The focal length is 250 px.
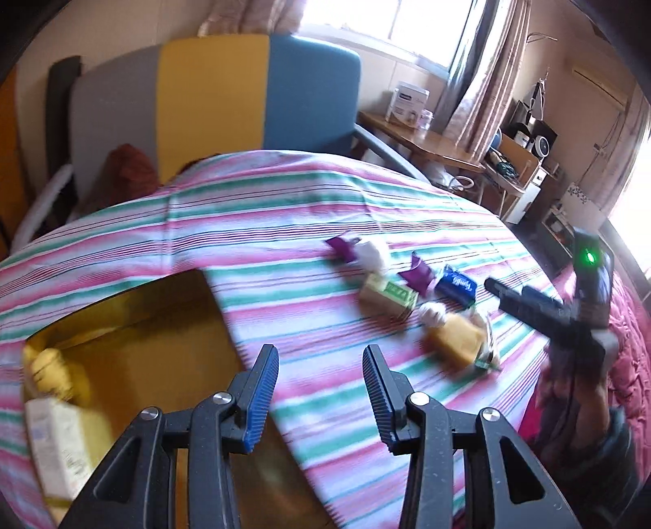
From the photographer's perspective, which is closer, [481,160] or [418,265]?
[418,265]

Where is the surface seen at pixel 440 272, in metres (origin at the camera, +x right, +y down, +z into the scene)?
(0.192, -0.018, 0.365)

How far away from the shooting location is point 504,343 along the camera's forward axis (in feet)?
1.055

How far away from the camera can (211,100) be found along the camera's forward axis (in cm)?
59.4

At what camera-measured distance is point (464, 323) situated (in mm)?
288

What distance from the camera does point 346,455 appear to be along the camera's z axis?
0.193m

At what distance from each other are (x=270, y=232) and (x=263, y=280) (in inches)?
3.65

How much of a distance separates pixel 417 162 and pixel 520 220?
1.869 m

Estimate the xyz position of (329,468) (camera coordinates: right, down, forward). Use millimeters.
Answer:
(9, 168, 183)

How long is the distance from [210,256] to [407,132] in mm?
1092

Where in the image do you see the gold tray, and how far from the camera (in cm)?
[134, 346], 21.4 cm

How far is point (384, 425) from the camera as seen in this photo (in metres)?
0.073

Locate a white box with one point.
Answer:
(57, 439)

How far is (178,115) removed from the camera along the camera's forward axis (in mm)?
580

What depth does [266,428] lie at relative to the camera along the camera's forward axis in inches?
7.81

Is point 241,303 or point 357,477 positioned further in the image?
point 241,303

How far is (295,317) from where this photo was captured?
0.933 ft

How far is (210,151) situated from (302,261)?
0.669 metres

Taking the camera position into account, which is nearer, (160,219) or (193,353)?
(193,353)
